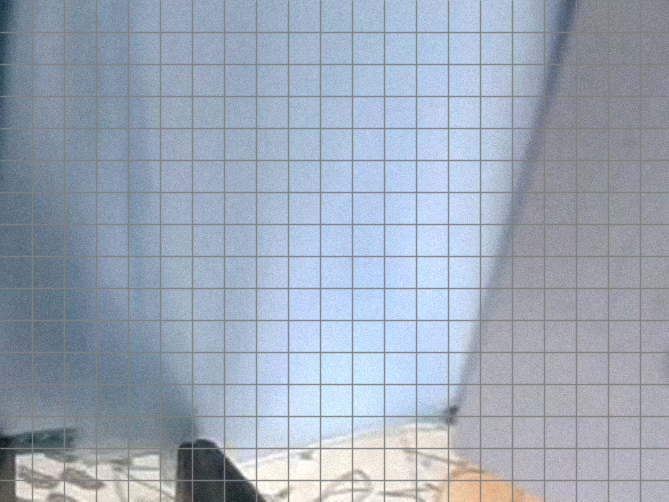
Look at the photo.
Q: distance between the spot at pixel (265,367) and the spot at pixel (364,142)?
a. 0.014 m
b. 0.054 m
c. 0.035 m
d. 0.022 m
c
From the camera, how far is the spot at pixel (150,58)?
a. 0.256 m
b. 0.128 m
b
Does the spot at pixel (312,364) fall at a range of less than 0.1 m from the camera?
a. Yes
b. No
b
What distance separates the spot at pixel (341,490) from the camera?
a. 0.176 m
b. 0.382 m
a
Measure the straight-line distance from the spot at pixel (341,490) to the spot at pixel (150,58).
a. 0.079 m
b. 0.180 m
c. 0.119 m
a
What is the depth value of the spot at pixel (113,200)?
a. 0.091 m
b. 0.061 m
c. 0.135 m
c
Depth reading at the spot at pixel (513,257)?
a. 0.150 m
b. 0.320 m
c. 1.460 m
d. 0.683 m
a
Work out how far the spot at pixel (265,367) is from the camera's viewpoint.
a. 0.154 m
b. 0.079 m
a
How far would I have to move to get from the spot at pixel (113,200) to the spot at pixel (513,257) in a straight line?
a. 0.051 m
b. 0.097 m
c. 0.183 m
a
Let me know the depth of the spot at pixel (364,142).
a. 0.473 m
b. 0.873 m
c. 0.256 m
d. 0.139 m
d
